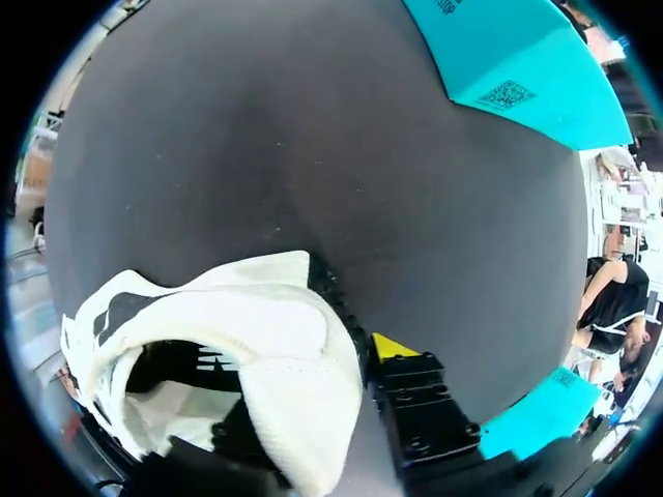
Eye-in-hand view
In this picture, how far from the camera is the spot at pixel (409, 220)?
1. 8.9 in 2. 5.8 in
2

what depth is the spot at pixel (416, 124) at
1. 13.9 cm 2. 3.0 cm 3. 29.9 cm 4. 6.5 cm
1

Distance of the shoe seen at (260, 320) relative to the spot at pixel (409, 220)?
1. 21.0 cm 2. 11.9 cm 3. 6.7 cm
2

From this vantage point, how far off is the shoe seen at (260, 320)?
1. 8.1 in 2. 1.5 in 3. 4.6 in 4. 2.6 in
4

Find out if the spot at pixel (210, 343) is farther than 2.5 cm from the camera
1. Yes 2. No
1

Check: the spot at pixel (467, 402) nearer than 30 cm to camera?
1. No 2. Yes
2

